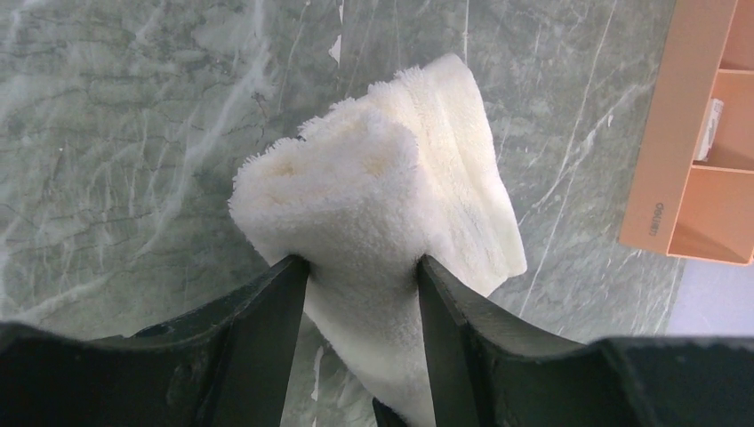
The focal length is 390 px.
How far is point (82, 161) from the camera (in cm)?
11.7
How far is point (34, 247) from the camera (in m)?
0.115
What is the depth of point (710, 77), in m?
0.314
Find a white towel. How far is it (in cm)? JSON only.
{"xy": [375, 193], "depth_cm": 12.7}
